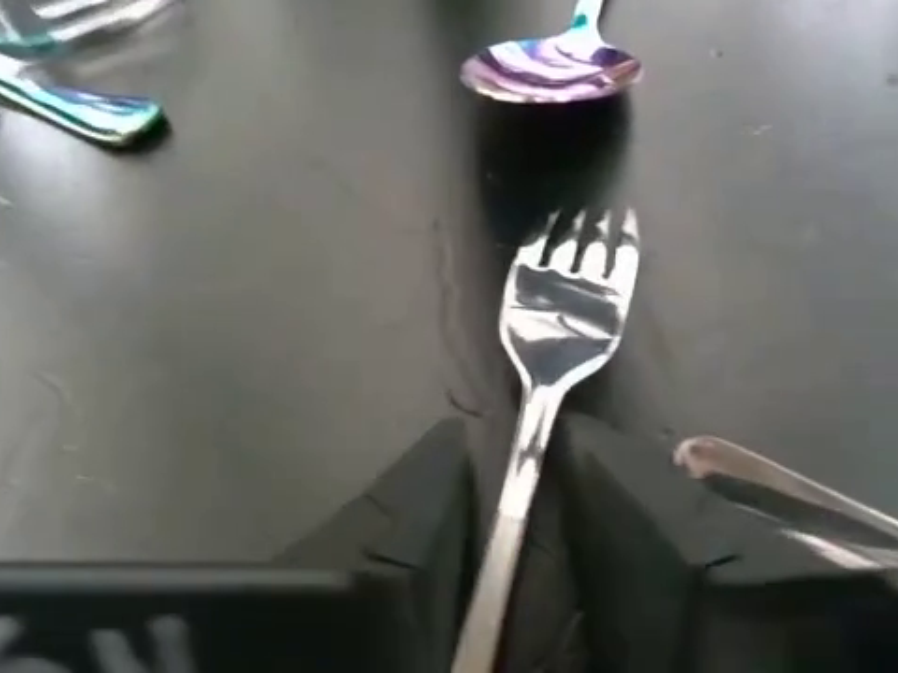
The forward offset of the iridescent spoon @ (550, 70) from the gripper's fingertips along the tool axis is 4 cm.
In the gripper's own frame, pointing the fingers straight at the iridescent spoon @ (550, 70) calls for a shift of 1 cm to the right and 6 cm up.
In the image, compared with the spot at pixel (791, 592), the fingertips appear higher.
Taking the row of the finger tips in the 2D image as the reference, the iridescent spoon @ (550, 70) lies above it.
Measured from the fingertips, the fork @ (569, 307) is 3 cm away.
